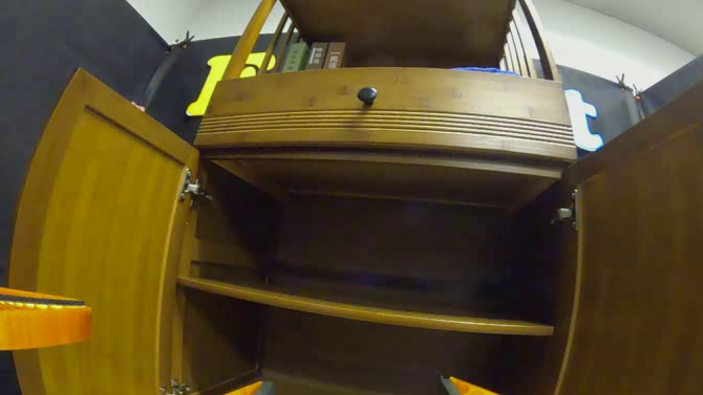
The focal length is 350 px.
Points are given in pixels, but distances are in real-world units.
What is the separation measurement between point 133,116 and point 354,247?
646mm

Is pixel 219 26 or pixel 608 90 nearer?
pixel 608 90

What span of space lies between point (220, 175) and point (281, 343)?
1.801 ft

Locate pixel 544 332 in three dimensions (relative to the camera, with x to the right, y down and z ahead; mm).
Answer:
(256, 195, 360)

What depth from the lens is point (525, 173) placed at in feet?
1.416

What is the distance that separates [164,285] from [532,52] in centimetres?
92.5

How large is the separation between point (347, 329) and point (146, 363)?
0.538 m

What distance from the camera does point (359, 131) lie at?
1.584 ft

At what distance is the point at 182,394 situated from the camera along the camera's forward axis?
0.475m

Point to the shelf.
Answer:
(362, 314)

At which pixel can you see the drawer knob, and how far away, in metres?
(367,96), 0.483 metres

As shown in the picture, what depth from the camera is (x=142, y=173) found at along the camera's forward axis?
0.413 m

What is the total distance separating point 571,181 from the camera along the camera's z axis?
0.390 meters

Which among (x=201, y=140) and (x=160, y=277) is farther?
(x=201, y=140)

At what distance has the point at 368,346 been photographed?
31.21 inches

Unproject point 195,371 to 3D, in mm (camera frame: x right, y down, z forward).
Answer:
(-314, 382, 535)

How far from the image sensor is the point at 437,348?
757 millimetres

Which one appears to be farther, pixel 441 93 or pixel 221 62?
pixel 221 62

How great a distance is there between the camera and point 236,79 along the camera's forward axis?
58.4 cm
